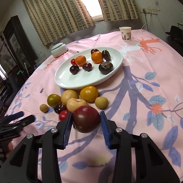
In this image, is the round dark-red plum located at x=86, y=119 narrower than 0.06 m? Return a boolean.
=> True
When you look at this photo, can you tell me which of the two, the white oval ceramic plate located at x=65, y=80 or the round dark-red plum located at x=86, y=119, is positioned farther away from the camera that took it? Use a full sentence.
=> Seen from the camera, of the white oval ceramic plate located at x=65, y=80 and the round dark-red plum located at x=86, y=119 the further one is the white oval ceramic plate.
